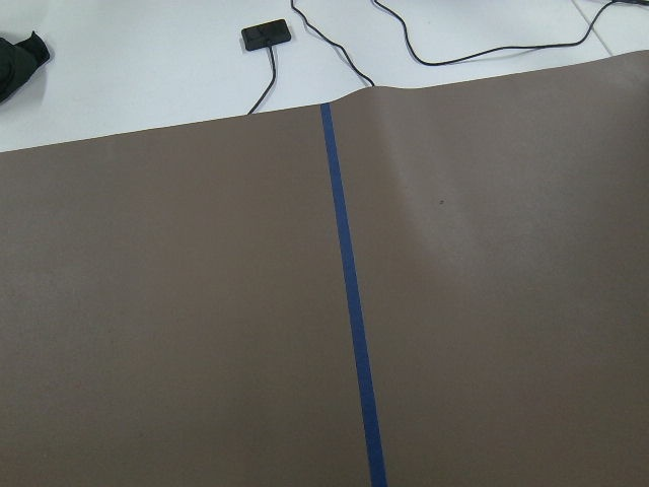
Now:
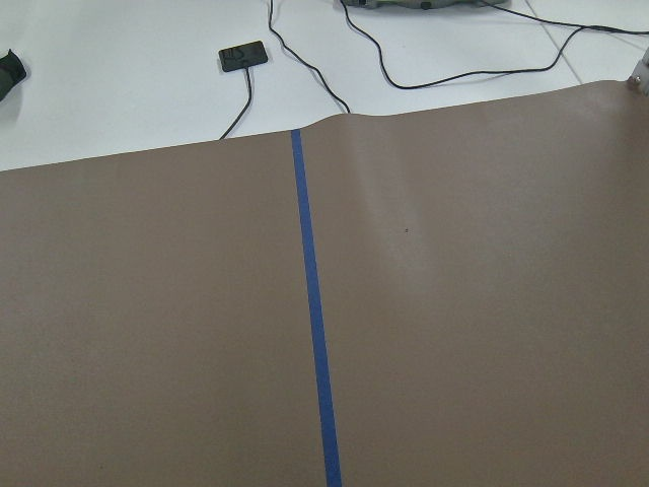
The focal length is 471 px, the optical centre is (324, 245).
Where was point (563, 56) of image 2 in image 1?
[594, 30]
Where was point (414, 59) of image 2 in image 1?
[440, 35]
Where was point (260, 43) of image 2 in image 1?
[283, 21]
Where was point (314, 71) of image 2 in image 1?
[338, 48]
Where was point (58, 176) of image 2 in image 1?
[88, 151]
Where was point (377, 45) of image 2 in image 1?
[402, 21]
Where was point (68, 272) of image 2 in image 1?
[101, 245]
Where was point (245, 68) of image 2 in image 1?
[269, 46]
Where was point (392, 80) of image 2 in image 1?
[418, 56]
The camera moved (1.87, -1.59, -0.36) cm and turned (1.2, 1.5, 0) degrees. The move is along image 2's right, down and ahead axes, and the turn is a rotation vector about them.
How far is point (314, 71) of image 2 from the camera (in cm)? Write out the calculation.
Same point in image 1: (338, 48)
Lens distortion: small
With the camera's turn undone = (338, 48) rotated by (-1.2, -1.5, 0) degrees = (326, 60)
Parallax in x = 326 - 314 = 12 px
Pixels from centre = 326 - 324 = 2 px
Depth = (focal length * move right - pixels from centre * move ahead) / parallax = (471 * 1.87 - 2 * (-0.36)) / 12 = (880.77 - (-0.72)) / 12 = 881.49 / 12 = 73.5 cm
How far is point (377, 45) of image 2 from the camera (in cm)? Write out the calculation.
Same point in image 1: (402, 21)
Lens distortion: small
With the camera's turn undone = (402, 21) rotated by (-1.2, -1.5, 0) degrees = (389, 34)
Parallax in x = 389 - 377 = 12 px
Pixels from centre = 389 - 324 = 65 px
Depth = (focal length * move right - pixels from centre * move ahead) / parallax = (471 * 1.87 - 65 * (-0.36)) / 12 = (880.77 - (-23.4)) / 12 = 904.17 / 12 = 75.3 cm
